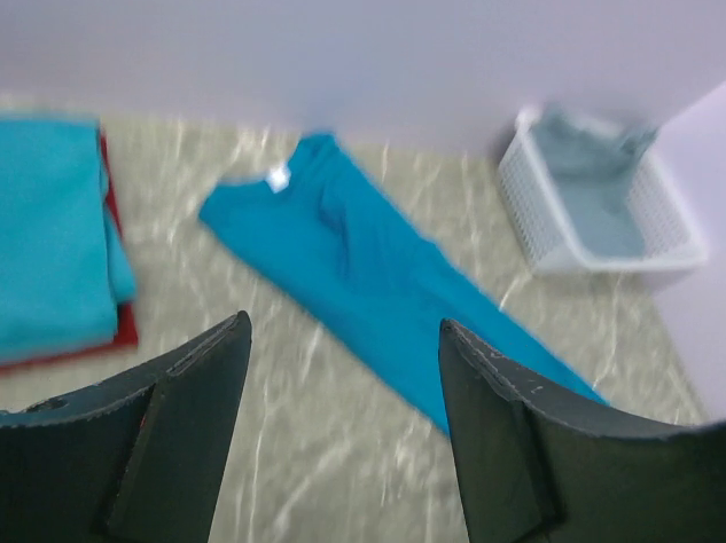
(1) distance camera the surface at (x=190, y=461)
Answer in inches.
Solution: Approx. 3.9 inches
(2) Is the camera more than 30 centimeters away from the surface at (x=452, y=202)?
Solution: Yes
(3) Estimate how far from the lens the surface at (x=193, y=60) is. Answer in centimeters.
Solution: Approx. 46.8 centimeters
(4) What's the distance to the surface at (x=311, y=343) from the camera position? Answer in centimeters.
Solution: Approx. 47.5 centimeters
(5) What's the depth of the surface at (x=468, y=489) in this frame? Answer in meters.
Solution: Approx. 0.108 meters
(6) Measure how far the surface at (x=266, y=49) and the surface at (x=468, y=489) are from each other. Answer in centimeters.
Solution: Approx. 48.7 centimeters
